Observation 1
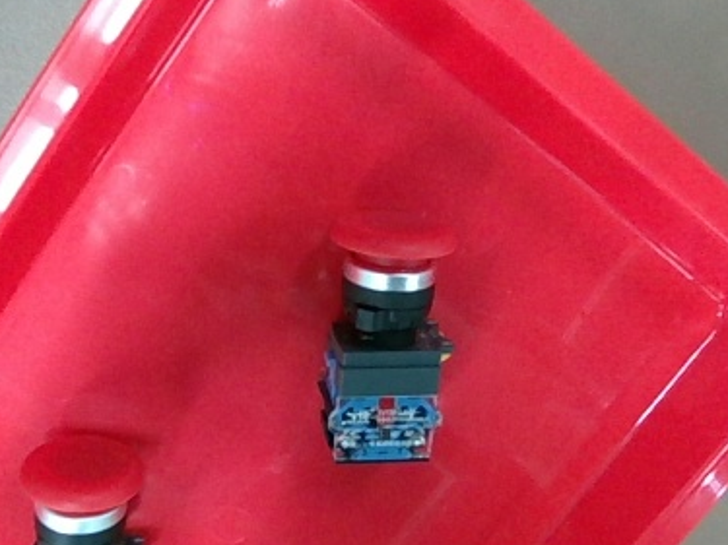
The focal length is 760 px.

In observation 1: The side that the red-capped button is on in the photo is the left.
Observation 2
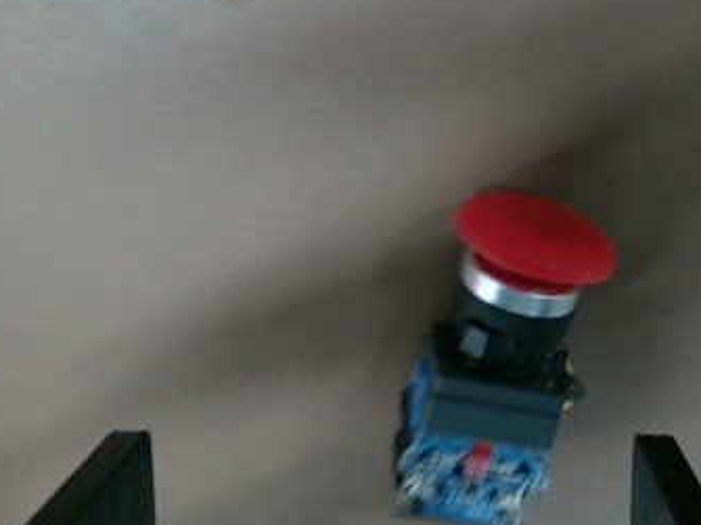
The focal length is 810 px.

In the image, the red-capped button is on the right.
